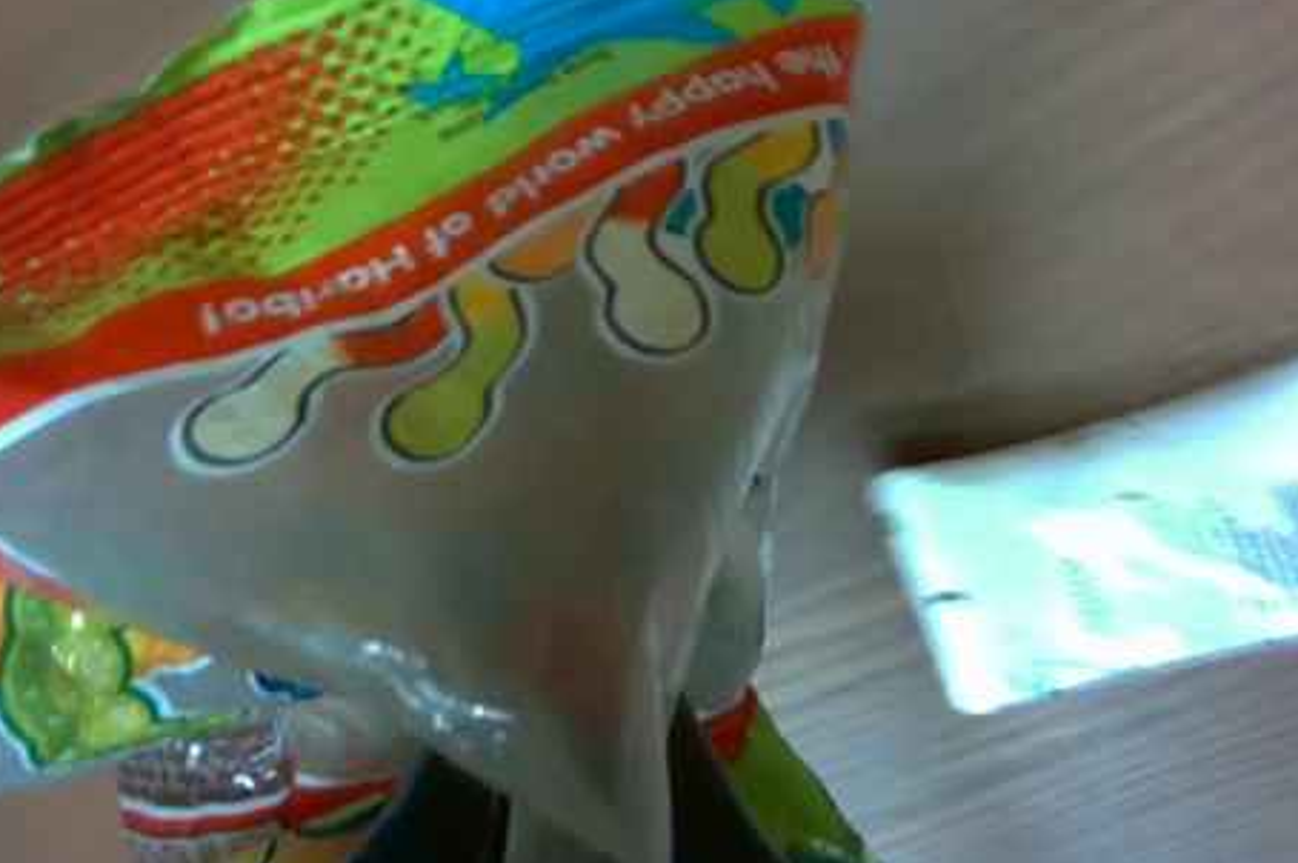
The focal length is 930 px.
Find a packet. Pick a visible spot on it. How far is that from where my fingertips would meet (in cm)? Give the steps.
Where the fingertips would meet: at (564, 696), depth ≈ 9.5 cm
Packet: at (1250, 518), depth ≈ 23.2 cm
Ahead = object depth − fingertip depth = 23.2 − 9.5 = 13.7 cm
Right of the fingertips ≈ 17.3 cm
Down from the fingertips ≈ 0.6 cm
Total distance = √(ahead² + right² + down²) = √(13.7² + 17.3² + 0.6²) = 22.1 cm
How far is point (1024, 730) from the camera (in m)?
0.275
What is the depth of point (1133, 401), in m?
0.250
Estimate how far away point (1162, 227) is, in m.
0.241
